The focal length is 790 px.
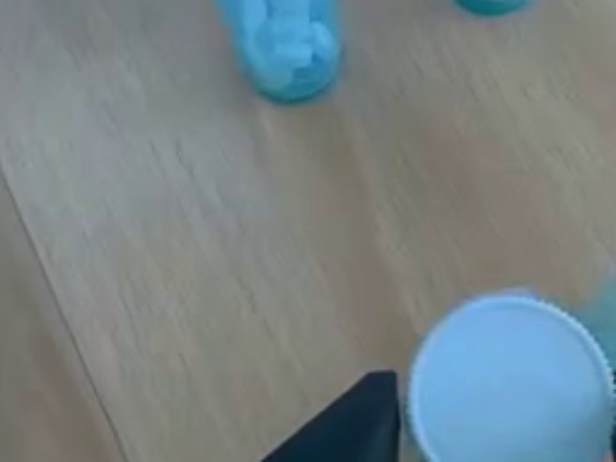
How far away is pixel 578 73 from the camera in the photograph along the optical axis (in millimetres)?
167

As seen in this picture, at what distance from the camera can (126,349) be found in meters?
0.16

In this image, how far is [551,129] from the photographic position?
0.537 feet

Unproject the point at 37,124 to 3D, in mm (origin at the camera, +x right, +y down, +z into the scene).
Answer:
(-55, -22, 175)

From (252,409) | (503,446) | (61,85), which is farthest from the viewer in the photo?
(61,85)

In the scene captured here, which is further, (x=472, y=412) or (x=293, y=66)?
(x=293, y=66)

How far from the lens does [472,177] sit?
16.2 centimetres

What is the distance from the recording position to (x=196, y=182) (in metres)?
0.17

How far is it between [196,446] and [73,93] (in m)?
0.08

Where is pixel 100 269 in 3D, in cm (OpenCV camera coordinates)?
(-4.0, 0.8, 16.5)

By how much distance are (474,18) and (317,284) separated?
0.07m

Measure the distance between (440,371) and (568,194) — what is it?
0.08 metres

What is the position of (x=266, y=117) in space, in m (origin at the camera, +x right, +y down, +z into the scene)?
(-0.008, -0.024, 0.171)

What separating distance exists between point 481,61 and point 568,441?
0.335ft

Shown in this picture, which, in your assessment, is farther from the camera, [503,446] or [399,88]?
[399,88]

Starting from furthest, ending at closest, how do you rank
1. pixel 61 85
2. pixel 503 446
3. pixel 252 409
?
pixel 61 85 → pixel 252 409 → pixel 503 446

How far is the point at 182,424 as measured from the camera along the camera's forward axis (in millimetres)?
154

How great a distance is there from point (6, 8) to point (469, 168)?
106 millimetres

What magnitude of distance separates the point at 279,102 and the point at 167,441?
0.238ft

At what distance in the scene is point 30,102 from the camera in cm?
17.7

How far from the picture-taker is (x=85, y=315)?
0.16 metres

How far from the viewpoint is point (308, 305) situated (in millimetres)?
158

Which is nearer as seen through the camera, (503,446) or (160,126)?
(503,446)
